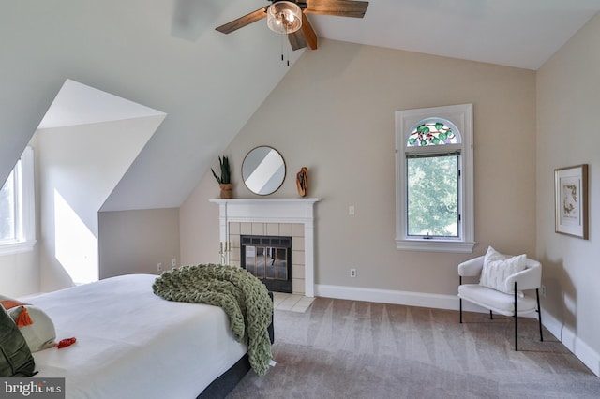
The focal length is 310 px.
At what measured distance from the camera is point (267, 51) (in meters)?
3.58

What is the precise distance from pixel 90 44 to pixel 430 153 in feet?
11.1

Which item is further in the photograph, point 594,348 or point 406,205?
point 406,205

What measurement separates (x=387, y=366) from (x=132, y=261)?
3393mm

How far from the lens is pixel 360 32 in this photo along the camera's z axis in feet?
11.4

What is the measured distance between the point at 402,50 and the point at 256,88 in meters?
1.83

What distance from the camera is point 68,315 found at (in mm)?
1821

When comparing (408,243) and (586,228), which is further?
(408,243)

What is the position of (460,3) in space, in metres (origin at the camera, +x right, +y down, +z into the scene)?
(1.29, -1.58, 2.47)

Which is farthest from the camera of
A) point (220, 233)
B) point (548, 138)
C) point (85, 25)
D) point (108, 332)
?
point (220, 233)

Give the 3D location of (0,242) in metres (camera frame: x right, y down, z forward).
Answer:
(-3.65, 0.52, 3.75)

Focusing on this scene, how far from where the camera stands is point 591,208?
235 cm

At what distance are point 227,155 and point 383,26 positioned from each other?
262 cm

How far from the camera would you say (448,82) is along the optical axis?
11.4 feet

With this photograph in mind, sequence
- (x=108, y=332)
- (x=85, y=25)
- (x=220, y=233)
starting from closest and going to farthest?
1. (x=108, y=332)
2. (x=85, y=25)
3. (x=220, y=233)

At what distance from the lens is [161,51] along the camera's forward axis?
2.63 meters

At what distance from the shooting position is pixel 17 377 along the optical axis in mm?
1213

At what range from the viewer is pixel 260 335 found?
213 centimetres

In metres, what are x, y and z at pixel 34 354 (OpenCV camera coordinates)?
(-1.20, 0.70, 1.39)

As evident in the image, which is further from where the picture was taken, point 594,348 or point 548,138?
point 548,138

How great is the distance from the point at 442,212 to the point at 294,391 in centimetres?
256

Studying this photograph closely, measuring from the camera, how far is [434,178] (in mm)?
3621

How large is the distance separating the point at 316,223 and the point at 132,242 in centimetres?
245
